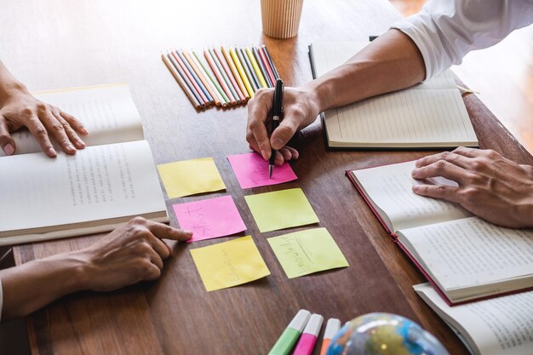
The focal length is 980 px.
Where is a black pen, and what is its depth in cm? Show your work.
Pixel: (276, 119)
Opposite edges: (270, 177), (280, 79)
Apparent size = √((280 − 270)² + (177 − 79)²) = 99 px
True size ≈ 12.2 cm
Depth = focal length × true size ÷ apparent size = 980 × 12.2 ÷ 99 = 120.8 cm
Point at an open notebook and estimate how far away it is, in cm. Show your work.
Pixel: (447, 237)
Opposite edges: (348, 172), (532, 288)
Apparent size = √((532 − 348)² + (288 − 172)²) = 218 px
True size ≈ 24.1 cm
Depth = focal length × true size ÷ apparent size = 980 × 24.1 ÷ 218 = 108.3 cm
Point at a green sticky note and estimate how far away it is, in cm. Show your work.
Pixel: (307, 252)
Opposite edges: (272, 249), (343, 255)
Apparent size = √((343 − 272)² + (255 − 249)²) = 71 px
True size ≈ 7.7 cm
Depth = focal length × true size ÷ apparent size = 980 × 7.7 ÷ 71 = 106.3 cm
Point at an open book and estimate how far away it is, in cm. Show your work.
Pixel: (394, 110)
Opposite edges: (314, 76), (474, 134)
Apparent size = √((474 − 314)² + (134 − 76)²) = 170 px
True size ≈ 22.4 cm
Depth = focal length × true size ÷ apparent size = 980 × 22.4 ÷ 170 = 129.1 cm
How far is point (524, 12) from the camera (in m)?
1.350
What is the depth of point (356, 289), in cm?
103.4
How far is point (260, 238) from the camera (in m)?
1.078
